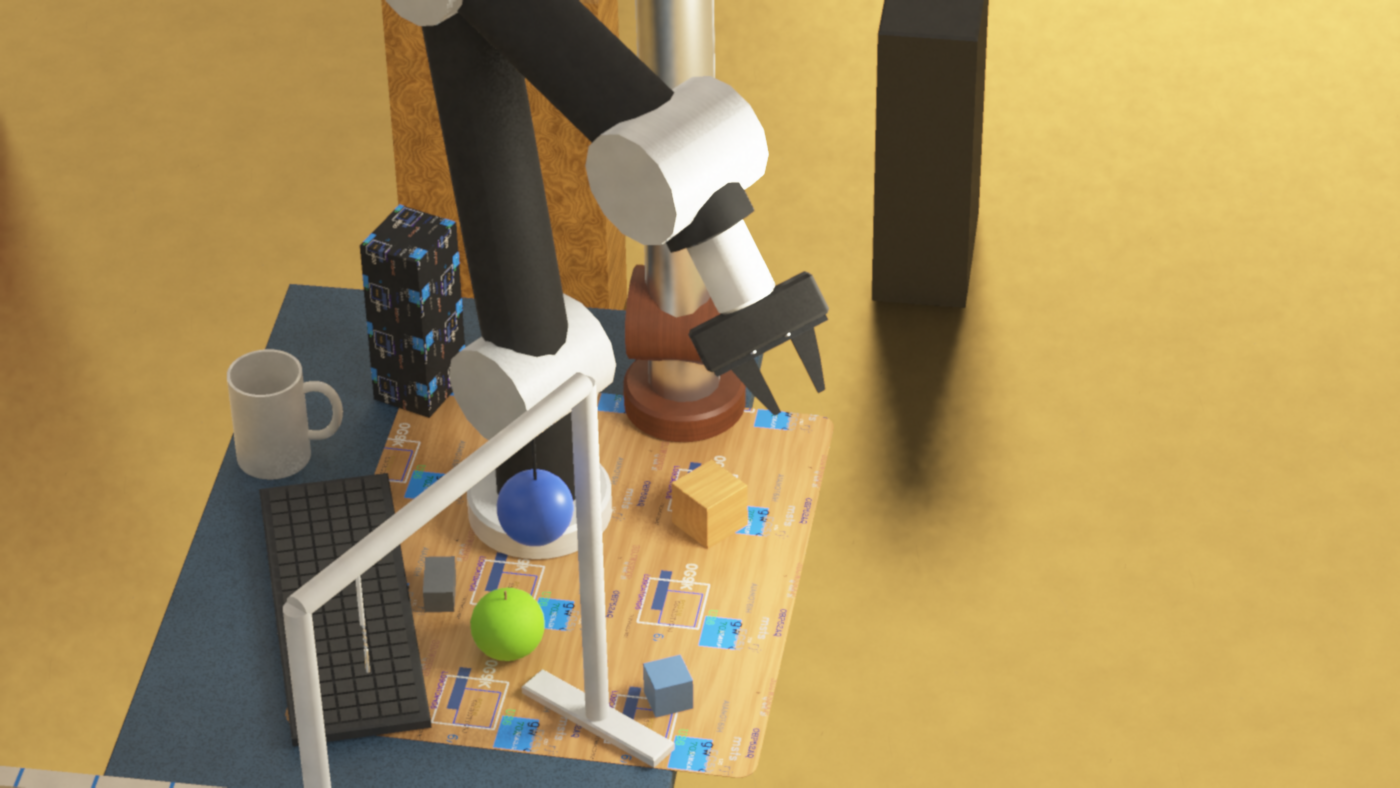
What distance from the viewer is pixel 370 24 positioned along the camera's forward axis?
5.626 m

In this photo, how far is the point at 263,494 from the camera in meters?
3.547

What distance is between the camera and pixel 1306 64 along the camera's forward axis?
5.507 meters

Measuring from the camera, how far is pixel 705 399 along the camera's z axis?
11.877 ft

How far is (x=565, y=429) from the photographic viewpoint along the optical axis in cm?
343.3

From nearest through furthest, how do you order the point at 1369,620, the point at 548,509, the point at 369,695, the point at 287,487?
the point at 548,509 → the point at 369,695 → the point at 287,487 → the point at 1369,620

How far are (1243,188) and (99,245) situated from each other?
66.43 inches

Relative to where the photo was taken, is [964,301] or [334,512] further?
[964,301]

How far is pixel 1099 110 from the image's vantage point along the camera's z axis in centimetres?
541.9

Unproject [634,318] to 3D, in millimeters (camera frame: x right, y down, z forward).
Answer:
(-66, -76, 3551)

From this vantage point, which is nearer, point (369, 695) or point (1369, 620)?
point (369, 695)

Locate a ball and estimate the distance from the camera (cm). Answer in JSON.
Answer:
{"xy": [534, 508], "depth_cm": 304.0}

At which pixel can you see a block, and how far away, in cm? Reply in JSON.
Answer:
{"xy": [439, 584], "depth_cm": 342.3}

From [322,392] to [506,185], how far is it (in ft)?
1.327

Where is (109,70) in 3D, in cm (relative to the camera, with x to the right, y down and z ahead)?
(-92.1, -50.5, 553.6)

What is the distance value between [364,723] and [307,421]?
0.415m

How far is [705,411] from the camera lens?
360.5 cm

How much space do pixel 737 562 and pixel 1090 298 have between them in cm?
169.0

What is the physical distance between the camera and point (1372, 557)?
15.197 feet
